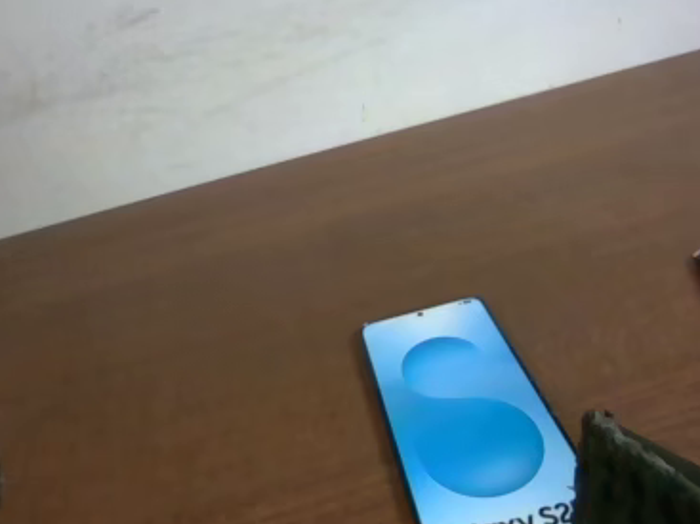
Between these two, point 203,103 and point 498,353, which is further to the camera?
point 203,103

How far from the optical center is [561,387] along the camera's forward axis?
321 mm

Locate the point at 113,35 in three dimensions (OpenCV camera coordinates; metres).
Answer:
(-0.212, -0.204, 0.529)

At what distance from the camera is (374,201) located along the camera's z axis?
51.7 cm

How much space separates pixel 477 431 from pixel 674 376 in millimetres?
100

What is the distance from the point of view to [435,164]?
0.549m

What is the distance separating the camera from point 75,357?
409 millimetres

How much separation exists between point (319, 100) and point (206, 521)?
0.420 metres

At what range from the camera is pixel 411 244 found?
0.452 meters

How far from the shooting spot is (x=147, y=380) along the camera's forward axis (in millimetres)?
378

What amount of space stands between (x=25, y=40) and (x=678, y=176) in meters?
0.540

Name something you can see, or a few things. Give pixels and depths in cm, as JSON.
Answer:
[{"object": "off-white wall", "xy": [153, 27], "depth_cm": 53.3}]

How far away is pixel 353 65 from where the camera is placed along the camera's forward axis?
0.591m

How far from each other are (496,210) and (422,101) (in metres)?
0.199

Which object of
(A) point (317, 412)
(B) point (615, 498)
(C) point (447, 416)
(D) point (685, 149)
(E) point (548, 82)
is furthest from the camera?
(E) point (548, 82)

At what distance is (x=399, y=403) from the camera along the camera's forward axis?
32.1 centimetres

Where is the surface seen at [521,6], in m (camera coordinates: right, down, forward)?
(0.161, -0.243, 0.596)
